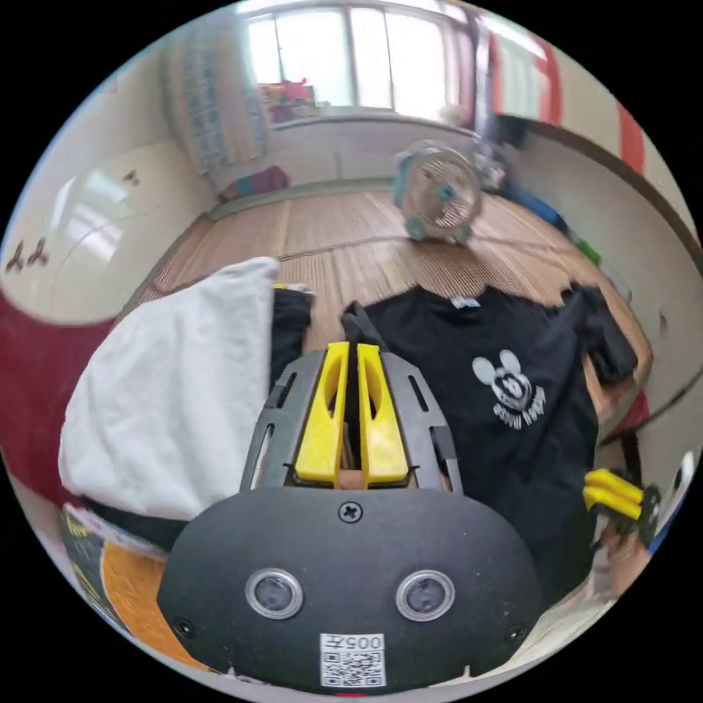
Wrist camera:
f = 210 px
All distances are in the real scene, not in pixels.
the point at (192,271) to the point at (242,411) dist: 883 mm
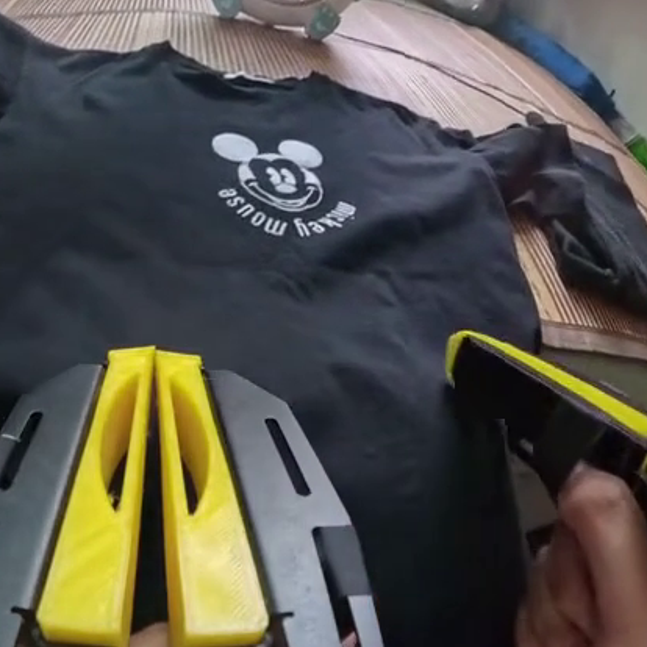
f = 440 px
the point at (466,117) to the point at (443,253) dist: 479 mm
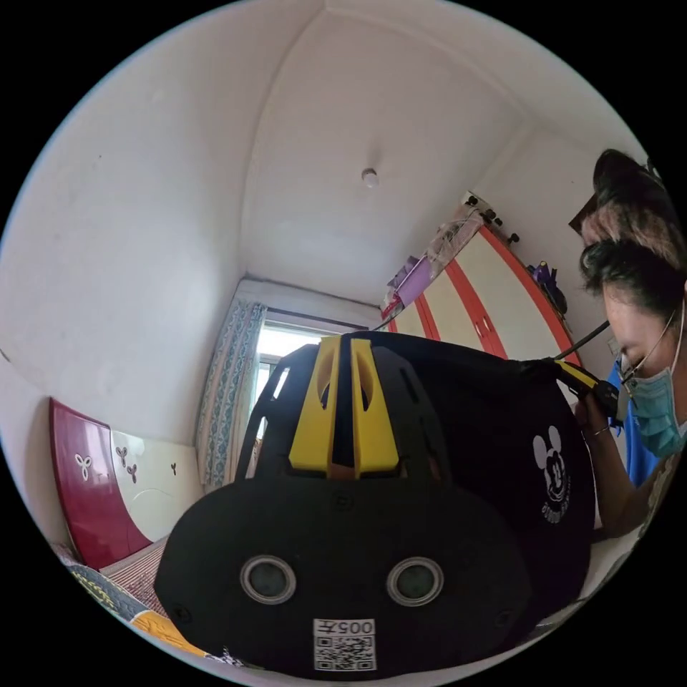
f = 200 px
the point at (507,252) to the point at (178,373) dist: 3228 mm
